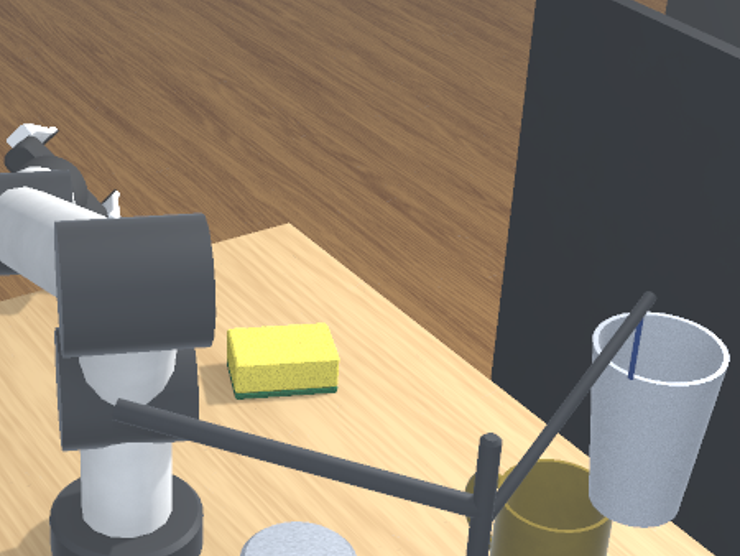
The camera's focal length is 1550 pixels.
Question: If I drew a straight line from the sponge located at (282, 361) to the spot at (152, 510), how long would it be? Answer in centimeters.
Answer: 24.5

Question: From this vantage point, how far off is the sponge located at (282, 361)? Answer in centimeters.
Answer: 133.3

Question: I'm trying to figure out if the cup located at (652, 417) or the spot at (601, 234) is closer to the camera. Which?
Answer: cup located at (652, 417)

